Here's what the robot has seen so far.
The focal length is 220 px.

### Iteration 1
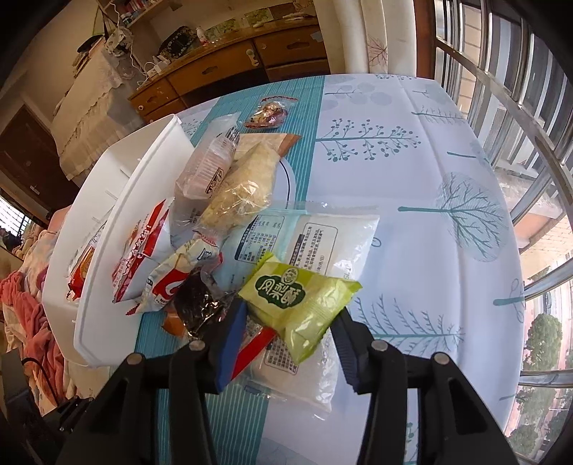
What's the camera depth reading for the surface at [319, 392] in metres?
Approximately 0.120 metres
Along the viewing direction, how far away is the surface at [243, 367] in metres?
Approximately 0.133 metres
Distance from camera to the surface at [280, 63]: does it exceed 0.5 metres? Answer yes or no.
Yes

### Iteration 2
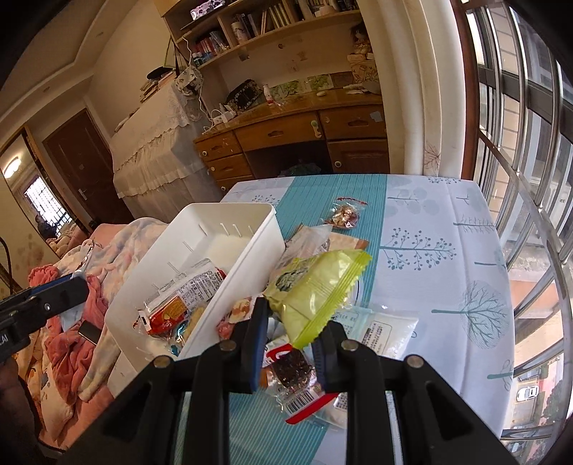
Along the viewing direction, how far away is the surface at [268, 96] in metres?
Approximately 1.093 metres

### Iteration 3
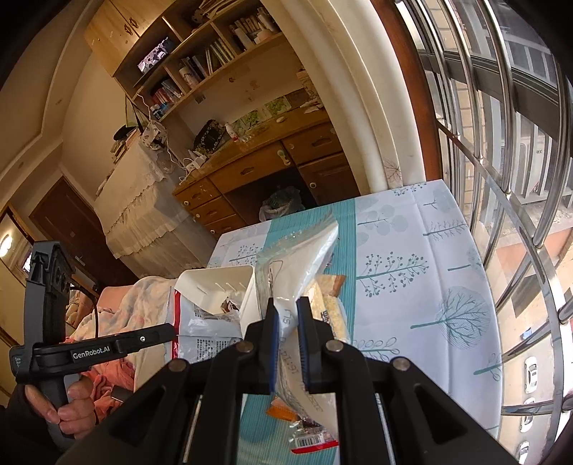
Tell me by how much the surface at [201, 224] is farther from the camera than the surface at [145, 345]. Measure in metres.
Approximately 1.402 metres
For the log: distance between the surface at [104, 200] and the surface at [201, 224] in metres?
Approximately 1.272 metres
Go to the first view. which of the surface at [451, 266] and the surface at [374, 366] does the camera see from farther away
The surface at [451, 266]
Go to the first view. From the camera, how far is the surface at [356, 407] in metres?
Approximately 0.124 metres
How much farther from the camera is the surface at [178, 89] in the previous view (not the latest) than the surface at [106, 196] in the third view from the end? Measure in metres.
0.744 metres
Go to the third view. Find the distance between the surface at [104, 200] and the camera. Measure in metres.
Approximately 1.632 metres
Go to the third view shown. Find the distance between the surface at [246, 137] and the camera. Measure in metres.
Approximately 1.177 metres
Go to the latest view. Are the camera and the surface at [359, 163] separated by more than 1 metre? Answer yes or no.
No
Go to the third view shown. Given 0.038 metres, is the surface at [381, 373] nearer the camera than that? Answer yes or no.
No
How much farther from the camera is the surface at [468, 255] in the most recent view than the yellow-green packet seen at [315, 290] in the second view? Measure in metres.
0.177 metres
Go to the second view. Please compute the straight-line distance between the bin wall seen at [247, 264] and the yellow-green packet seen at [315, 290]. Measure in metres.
Approximately 0.208 metres
